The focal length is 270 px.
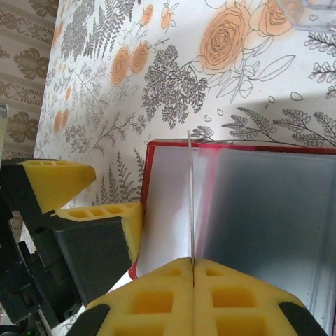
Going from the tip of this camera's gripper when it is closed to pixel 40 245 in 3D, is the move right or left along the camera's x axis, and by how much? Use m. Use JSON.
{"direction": "left", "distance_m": 0.074}

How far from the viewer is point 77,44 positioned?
0.422 m

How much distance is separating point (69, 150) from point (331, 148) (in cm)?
34.3

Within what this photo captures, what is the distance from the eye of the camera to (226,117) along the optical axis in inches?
6.05

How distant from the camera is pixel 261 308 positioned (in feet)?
0.196

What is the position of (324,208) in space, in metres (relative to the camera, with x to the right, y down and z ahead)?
(0.059, 0.015, 0.098)

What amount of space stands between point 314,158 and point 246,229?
0.044 m

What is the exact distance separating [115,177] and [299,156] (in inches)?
7.23

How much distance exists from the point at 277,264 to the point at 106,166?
204 mm

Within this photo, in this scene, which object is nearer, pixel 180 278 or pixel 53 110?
pixel 180 278

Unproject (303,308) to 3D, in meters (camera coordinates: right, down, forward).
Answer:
(0.031, 0.032, 0.059)

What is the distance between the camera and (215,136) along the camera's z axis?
0.159 metres

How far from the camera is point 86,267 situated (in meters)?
0.157

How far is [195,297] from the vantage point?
0.216 ft

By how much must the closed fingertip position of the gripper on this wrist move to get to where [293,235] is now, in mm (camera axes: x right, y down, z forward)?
(42, -8, 14)

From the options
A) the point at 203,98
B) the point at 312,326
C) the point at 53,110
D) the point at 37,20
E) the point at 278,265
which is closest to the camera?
the point at 312,326

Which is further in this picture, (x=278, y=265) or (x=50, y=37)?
(x=50, y=37)

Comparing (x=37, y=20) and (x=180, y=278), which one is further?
(x=37, y=20)

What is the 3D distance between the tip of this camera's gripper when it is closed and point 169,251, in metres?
0.077

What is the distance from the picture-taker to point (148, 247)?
0.611ft

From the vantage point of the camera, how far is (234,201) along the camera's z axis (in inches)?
5.22

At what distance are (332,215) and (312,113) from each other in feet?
0.146

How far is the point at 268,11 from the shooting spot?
13.9 centimetres

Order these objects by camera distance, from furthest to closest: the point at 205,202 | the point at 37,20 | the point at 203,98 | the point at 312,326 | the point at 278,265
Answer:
1. the point at 37,20
2. the point at 203,98
3. the point at 205,202
4. the point at 278,265
5. the point at 312,326

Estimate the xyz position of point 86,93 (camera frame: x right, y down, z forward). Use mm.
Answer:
(-102, -94, 354)

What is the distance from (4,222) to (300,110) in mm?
196

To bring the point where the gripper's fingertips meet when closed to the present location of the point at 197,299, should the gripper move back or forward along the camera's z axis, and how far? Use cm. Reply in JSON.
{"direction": "back", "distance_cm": 2.8}
